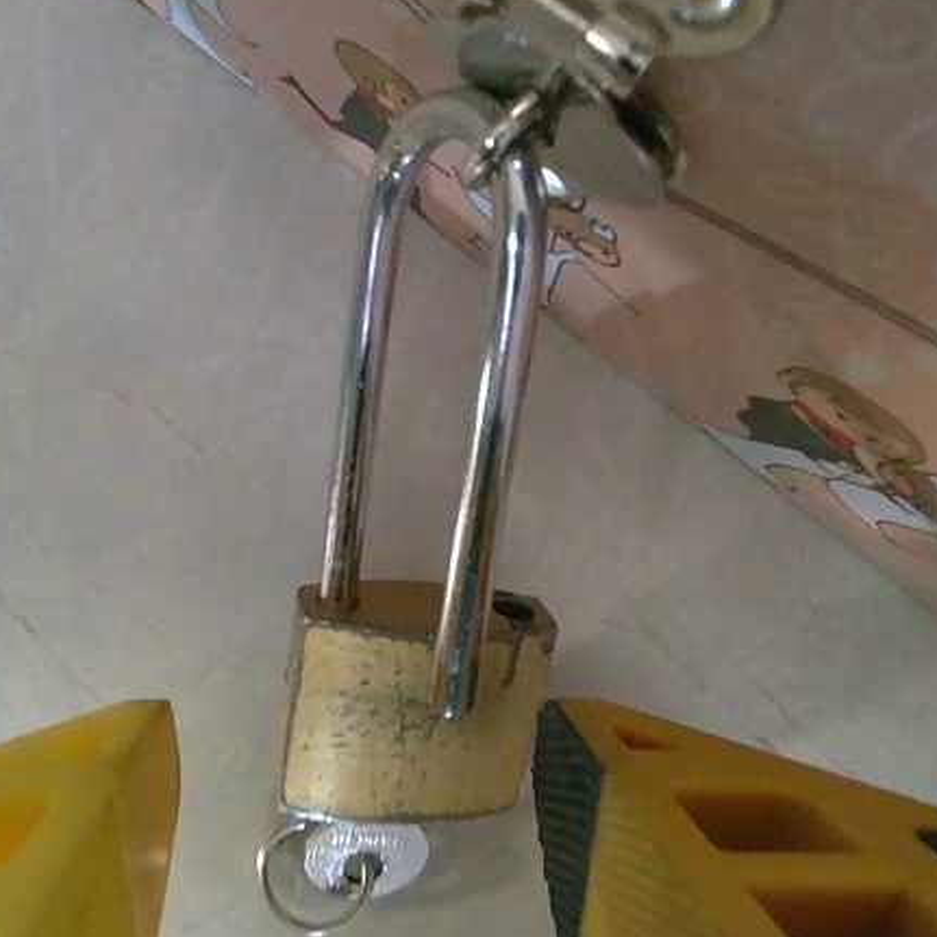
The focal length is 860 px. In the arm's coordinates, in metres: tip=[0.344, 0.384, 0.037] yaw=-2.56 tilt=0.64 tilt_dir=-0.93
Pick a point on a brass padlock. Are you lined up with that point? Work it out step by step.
Brass padlock: pixel (411, 718)
Spot straight below the gripper: (360, 749)
Gap right in the picture ≈ 0.006 m
Gap up in the picture ≈ 0.003 m
Picture right, in the arm's axes = (cos(yaw), sin(yaw)) = (cos(-2.56), sin(-2.56)) = (-0.836, -0.549)
Picture up, in the arm's axes = (-sin(yaw), cos(yaw)) = (0.549, -0.836)
Move = gap right * picture right + gap up * picture up = 0.006 * (-0.836, -0.549) + 0.003 * (0.549, -0.836) = (-0.003, -0.006) m
New position = tip + move = (0.344, 0.384) + (-0.003, -0.006) = (0.341, 0.378) m
Length of the move = sqrt((-0.003)^2 + (-0.006)^2) = 0.007 m
Lined up (within 0.02 m)? 0.007 < 0.02, so yes
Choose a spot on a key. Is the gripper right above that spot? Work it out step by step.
Key: pixel (368, 859)
Spot straight below the gripper: (360, 749)
Gap right in the picture ≈ 0.000 m
Gap up in the picture ≈ -0.014 m
Picture right, in the arm's axes = (cos(yaw), sin(yaw)) = (cos(-2.56), sin(-2.56)) = (-0.836, -0.549)
Picture up, in the arm's axes = (-sin(yaw), cos(yaw)) = (0.549, -0.836)
Move = gap right * picture right + gap up * picture up = 0.000 * (-0.836, -0.549) + (-0.014) * (0.549, -0.836) = (-0.008, 0.012) m
New position = tip + move = (0.344, 0.384) + (-0.008, 0.012) = (0.336, 0.396) m
Length of the move = sqrt((-0.008)^2 + 0.012^2) = 0.014 m
Lined up (within 0.02 m)? 0.014 < 0.02, so yes
